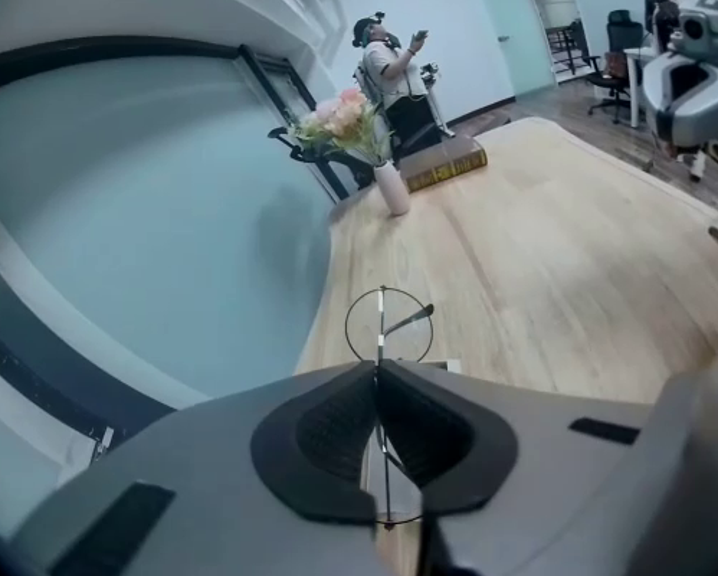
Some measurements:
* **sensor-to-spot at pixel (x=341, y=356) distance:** 330 mm.
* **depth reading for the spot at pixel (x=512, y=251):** 271 mm.
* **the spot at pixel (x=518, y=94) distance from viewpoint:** 1907 mm.
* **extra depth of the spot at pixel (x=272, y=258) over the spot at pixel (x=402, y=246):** 441 mm.
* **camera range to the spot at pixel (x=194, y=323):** 510 mm.
